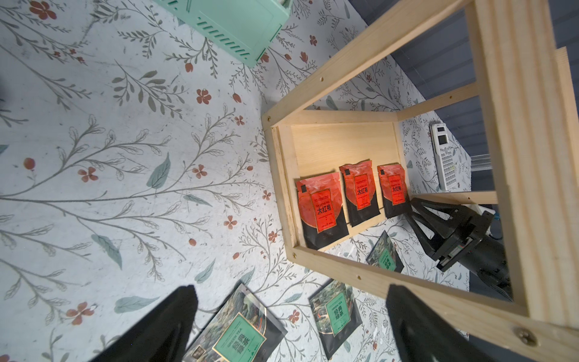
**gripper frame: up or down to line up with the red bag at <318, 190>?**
down

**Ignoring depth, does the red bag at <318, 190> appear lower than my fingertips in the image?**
no

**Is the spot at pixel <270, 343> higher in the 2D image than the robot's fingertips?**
no

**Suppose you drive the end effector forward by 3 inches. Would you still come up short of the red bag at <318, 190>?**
yes

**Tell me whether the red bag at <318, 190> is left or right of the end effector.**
right

